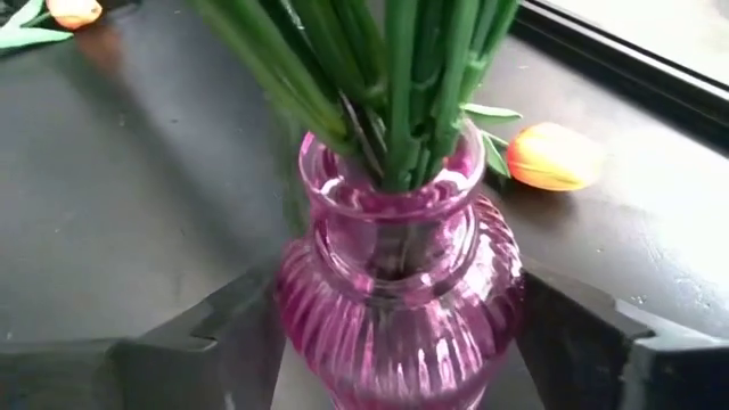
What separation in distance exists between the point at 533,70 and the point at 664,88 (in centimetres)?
8.4

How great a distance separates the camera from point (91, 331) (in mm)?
182

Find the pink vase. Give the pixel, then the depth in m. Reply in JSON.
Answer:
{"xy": [399, 296], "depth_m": 0.077}

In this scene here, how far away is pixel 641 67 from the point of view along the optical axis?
24.8 centimetres

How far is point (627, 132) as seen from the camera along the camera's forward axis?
23.3 cm

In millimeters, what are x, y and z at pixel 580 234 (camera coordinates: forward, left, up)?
(193, -110, -16)

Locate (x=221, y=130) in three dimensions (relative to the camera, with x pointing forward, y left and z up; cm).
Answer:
(26.9, 10.9, 5.4)

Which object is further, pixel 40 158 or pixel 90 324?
pixel 40 158

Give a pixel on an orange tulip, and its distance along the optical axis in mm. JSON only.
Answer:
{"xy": [553, 156], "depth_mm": 190}

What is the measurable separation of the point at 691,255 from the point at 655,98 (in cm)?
12.3

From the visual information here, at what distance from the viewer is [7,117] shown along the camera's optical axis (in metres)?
0.305

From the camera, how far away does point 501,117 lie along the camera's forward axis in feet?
0.749

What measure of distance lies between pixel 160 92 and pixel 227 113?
0.076m

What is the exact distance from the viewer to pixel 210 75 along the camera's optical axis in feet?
1.037

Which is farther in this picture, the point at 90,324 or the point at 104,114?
the point at 104,114

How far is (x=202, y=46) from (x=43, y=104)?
14.1cm

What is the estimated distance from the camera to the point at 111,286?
7.75 inches

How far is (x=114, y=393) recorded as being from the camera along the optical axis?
38 millimetres

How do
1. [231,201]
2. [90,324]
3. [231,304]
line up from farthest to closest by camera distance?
[231,201] > [90,324] > [231,304]
